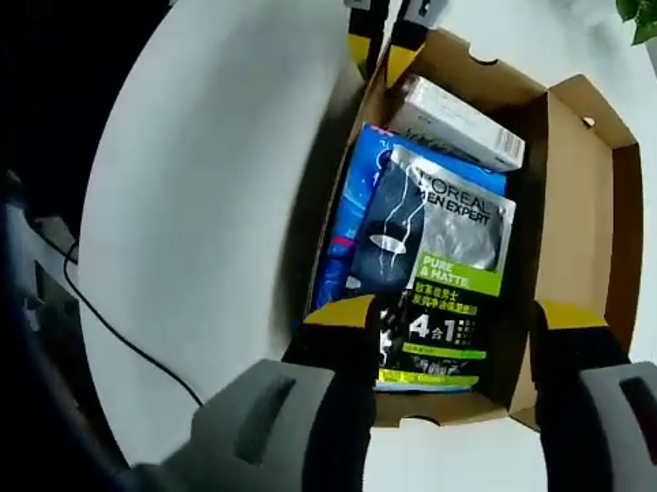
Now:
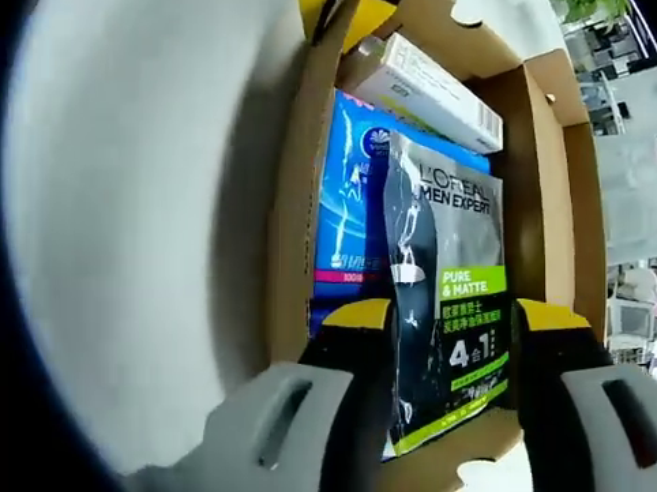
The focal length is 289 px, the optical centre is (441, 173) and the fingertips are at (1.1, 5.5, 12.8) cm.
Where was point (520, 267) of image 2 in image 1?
[526, 276]
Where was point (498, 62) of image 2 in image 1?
[519, 91]
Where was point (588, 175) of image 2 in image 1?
[631, 195]
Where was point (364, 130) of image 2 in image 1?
[380, 151]
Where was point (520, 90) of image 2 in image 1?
[542, 116]
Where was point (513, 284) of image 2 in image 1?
[515, 291]
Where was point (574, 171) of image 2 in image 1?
[619, 191]
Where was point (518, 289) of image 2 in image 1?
[521, 295]
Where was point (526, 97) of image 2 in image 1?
[546, 122]
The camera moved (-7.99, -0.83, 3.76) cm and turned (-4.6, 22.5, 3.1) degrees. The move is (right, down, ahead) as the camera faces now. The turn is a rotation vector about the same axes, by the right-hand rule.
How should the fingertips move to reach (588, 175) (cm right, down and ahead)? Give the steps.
Same point in image 1: (631, 195)
Lens distortion: too large to triangulate
Depth by eye: about 32.3 cm
Right of the camera: about 18.0 cm
Down from the camera: about 0.2 cm
From the fingertips = (right, down, depth) - fingertips = (18.0, 0.2, 32.3) - (1.1, 5.5, 12.8) = (16.9, -5.3, 19.5) cm
Is that point where the fingertips would close? no
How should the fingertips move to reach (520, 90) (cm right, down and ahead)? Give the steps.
Same point in image 1: (542, 116)
Lens distortion: small
Corrected for the turn = (542, 116) rotated by (4.6, -22.5, -3.1) degrees = (422, 93)
Parallax in x = 422 - 520 = -98 px
Pixels from centre = 422 - 441 = -19 px
Depth = (focal length * move right - pixels from centre * move ahead) / parallax = (289 * (-7.99) - (-19) * 3.76) / (-98) = (-2309.11 - (-71.44)) / (-98) = -2237.67 / (-98) = 22.8 cm
Right of the camera: about 6.6 cm
Down from the camera: about -7.0 cm
From the fingertips = (right, down, depth) - fingertips = (6.6, -7.0, 22.8) - (1.1, 5.5, 12.8) = (5.5, -12.5, 10.0) cm
Is that point where the fingertips would close? no
